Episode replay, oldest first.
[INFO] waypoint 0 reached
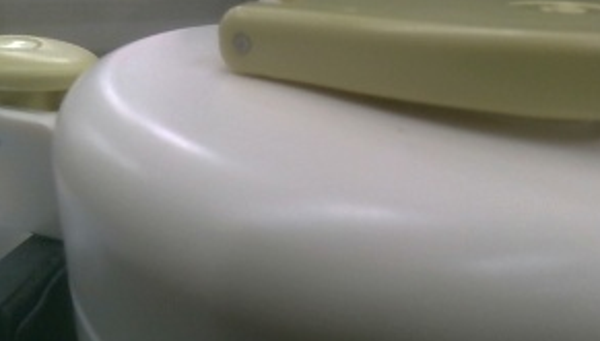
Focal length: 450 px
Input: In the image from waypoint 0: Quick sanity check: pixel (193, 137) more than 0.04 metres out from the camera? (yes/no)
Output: yes
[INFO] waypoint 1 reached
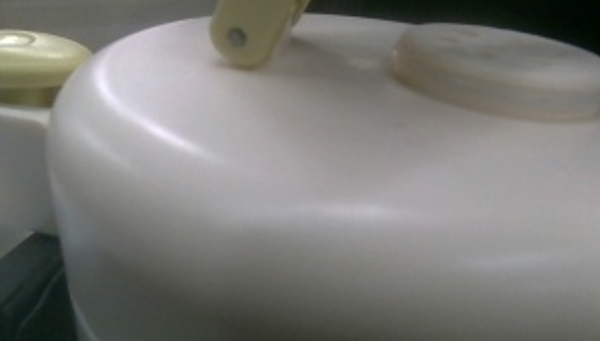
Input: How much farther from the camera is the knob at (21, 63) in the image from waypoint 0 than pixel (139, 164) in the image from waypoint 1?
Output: 0.031 metres
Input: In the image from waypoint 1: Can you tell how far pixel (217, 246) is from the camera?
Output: 0.042 metres
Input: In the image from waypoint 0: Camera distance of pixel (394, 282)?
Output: 0.044 metres
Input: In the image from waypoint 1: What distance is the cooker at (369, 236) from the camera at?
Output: 0.042 metres
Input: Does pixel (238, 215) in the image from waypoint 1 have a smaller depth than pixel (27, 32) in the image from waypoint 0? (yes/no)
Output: yes
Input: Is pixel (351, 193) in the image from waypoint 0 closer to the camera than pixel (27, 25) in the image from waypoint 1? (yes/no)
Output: yes
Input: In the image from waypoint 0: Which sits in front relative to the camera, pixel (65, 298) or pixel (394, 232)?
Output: pixel (394, 232)
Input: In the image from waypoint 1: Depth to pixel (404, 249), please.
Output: 0.041 metres
